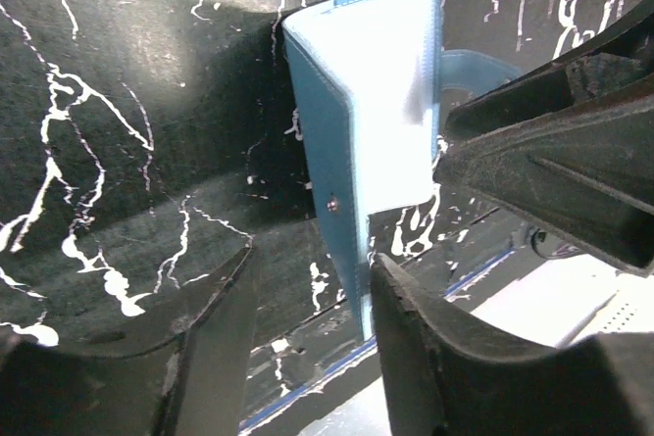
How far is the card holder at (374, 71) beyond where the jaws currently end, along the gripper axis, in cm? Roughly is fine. 8 centimeters
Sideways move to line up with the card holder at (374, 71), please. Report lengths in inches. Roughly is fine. Right: 1 inch
